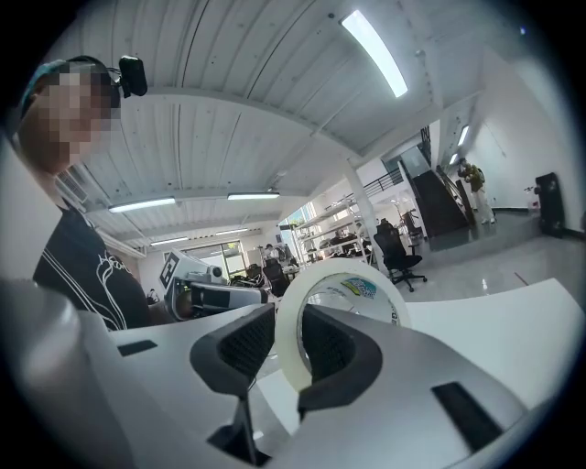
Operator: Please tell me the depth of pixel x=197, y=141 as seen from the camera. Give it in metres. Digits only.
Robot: 1.46
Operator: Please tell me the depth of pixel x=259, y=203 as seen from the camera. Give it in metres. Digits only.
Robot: 4.13
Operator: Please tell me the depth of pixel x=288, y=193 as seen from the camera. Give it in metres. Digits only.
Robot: 3.74
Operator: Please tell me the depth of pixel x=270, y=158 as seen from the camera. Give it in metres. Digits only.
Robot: 2.34
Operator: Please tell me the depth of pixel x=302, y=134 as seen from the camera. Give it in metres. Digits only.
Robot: 1.96
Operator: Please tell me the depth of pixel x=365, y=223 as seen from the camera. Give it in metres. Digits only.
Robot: 2.97
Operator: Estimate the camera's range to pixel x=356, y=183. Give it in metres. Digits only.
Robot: 3.04
